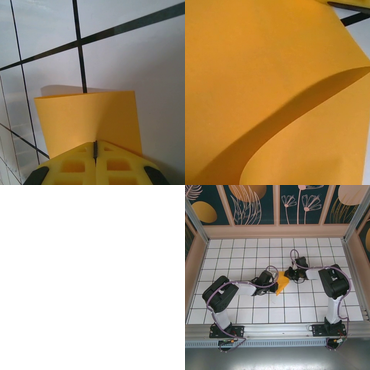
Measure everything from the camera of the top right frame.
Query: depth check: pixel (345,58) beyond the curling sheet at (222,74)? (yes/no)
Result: yes
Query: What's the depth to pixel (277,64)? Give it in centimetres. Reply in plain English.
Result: In this image, the depth of pixel (277,64) is roughly 11.4 cm.
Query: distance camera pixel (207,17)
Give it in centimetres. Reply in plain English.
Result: The depth of pixel (207,17) is 10.2 cm.
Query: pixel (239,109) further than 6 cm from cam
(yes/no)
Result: yes
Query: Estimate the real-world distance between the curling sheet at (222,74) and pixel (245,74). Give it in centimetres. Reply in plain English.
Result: The distance separating the curling sheet at (222,74) and pixel (245,74) is roughly 1.0 cm.
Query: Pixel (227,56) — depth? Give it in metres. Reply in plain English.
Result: Relative to the camera, pixel (227,56) sits at a depth of 0.103 m.
